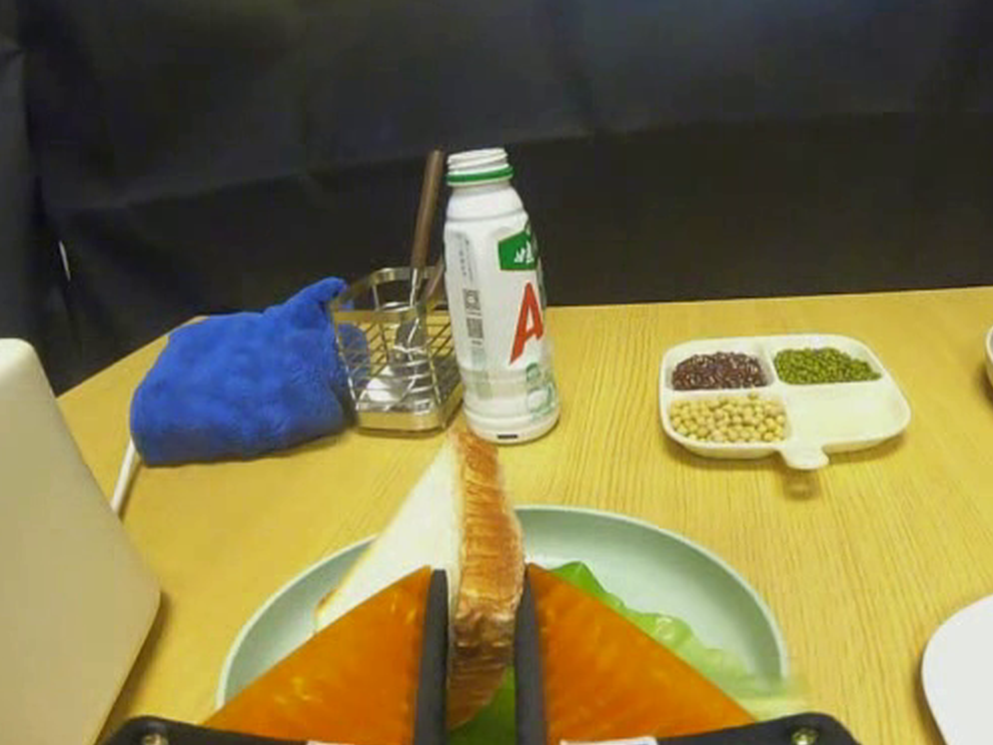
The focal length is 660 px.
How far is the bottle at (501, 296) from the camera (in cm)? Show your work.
Actual size ~ 5.8 cm
Opposite edges: (447, 305), (542, 291)
Apparent size = sqrt((542 - 447)**2 + (305 - 291)**2) = 96 px
Depth = focal length * actual size / apparent size = 660 * 5.8 / 96 = 39.9 cm
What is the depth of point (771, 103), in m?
0.523
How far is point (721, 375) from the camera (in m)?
0.438
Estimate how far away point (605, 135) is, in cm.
58.2
